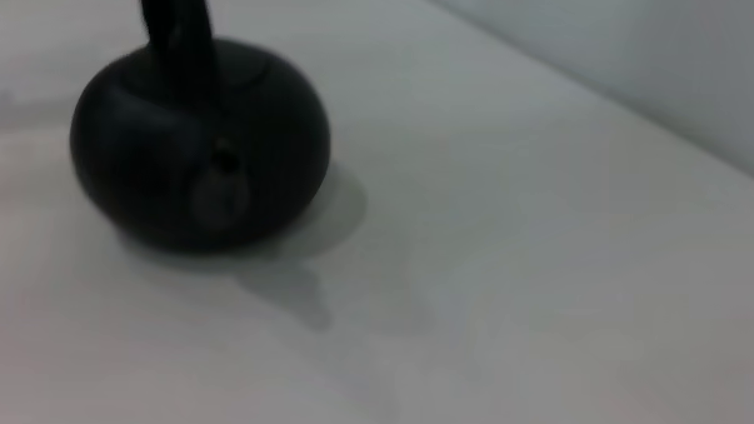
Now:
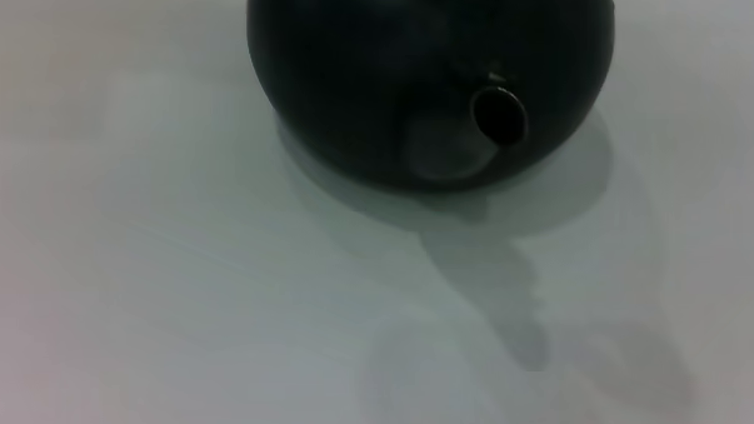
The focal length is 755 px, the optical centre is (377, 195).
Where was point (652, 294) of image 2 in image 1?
[400, 269]
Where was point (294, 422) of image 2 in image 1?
[160, 405]
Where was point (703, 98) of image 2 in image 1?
[426, 147]
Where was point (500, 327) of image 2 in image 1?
[298, 314]
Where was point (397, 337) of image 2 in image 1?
[226, 339]
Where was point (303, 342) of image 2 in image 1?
[159, 360]
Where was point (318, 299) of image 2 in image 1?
[166, 333]
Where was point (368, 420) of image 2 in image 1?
[212, 390]
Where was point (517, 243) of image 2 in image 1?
[304, 264]
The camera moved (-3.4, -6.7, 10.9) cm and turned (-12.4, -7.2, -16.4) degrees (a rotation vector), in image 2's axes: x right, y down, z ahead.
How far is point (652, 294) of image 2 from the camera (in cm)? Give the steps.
In image 1: (400, 269)
Lens distortion: small
Without the rotation = (400, 269) rotated by (12.4, 7.2, 16.4) degrees = (496, 124)
Shift in y = 124 − 294 = -170 px
Pixels from centre = 124 − 195 = -71 px
Depth = (focal length × move down − pixels from centre × move ahead) ÷ shift = (755 × (-6.7) − (-71) × 10.9) ÷ (-170) = (-5058.5 − (-773.9)) ÷ (-170) = -4284.6 ÷ (-170) = 25.2 cm
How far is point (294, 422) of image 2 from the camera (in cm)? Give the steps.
In image 1: (160, 405)
Lens distortion: small
Without the rotation = (160, 405) rotated by (12.4, 7.2, 16.4) degrees = (239, 183)
Shift in y = 183 − 422 = -239 px
Pixels from centre = 183 − 195 = -12 px
Depth = (focal length × move down − pixels from centre × move ahead) ÷ shift = (755 × (-6.7) − (-12) × 10.9) ÷ (-239) = (-5058.5 − (-130.8)) ÷ (-239) = -4927.7 ÷ (-239) = 20.6 cm
